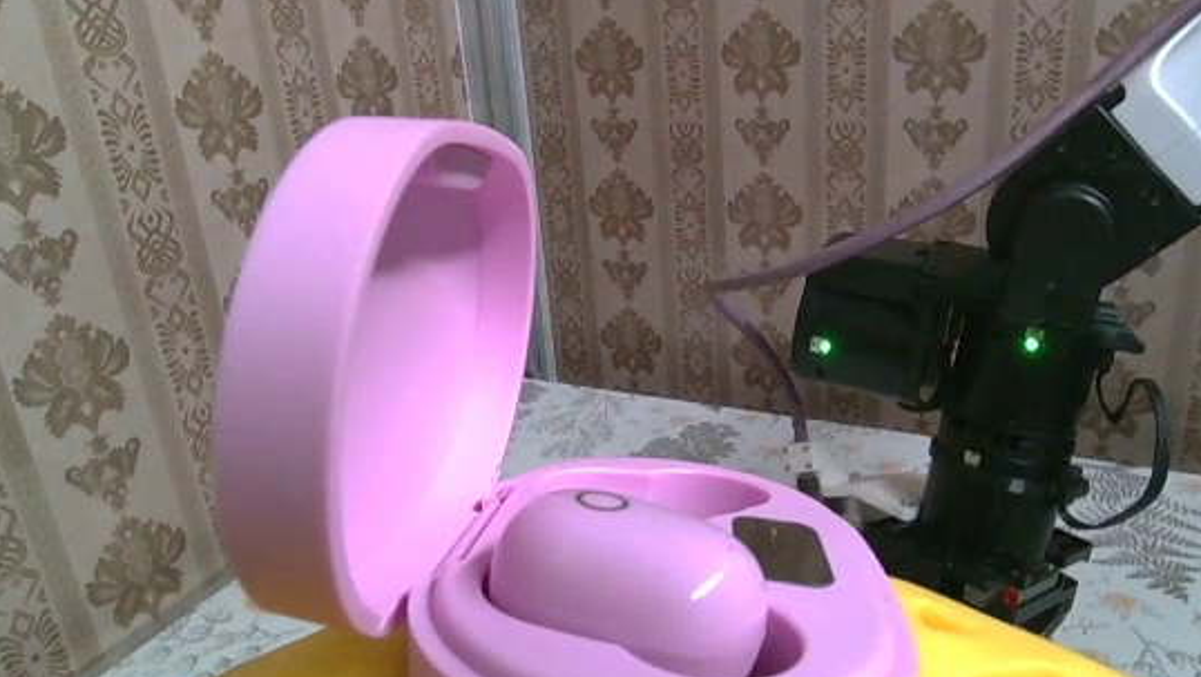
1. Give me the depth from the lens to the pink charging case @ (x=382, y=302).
About 0.081 m
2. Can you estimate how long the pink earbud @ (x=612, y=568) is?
About 0.021 m
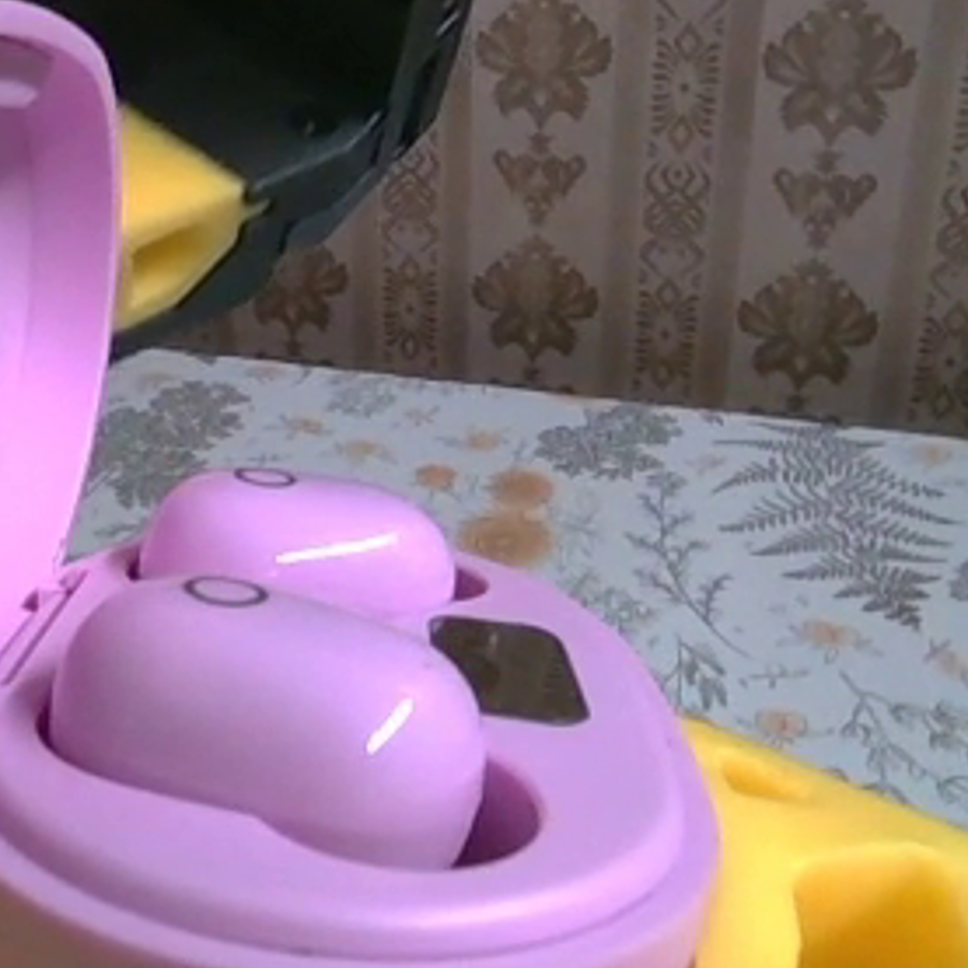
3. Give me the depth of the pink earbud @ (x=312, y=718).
About 0.058 m
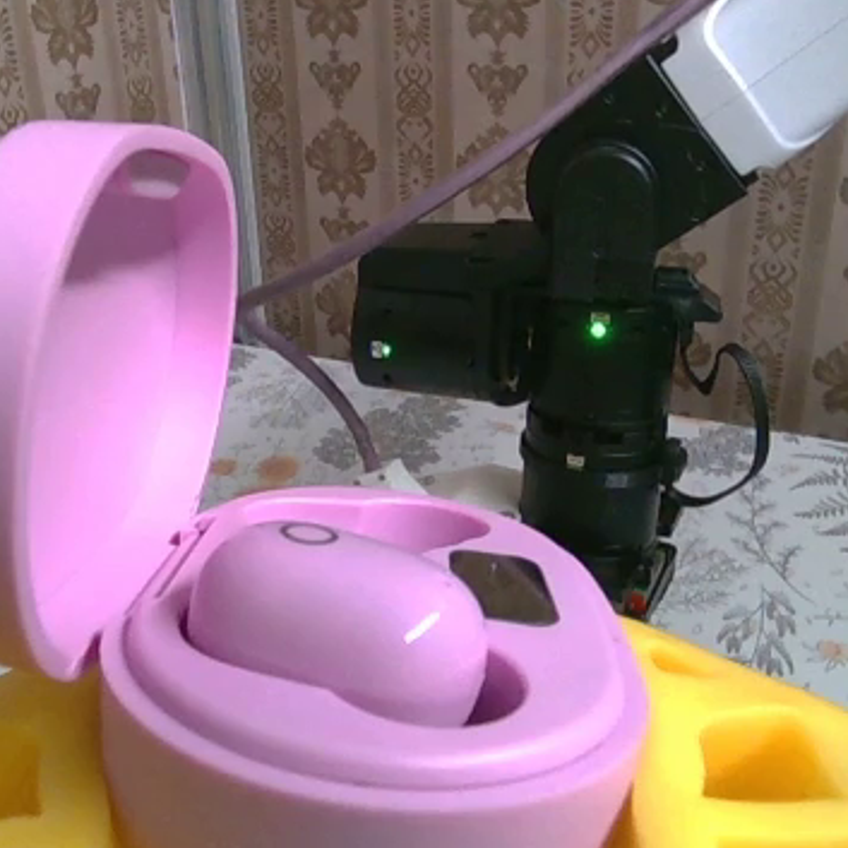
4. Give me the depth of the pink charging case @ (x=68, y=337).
About 0.084 m
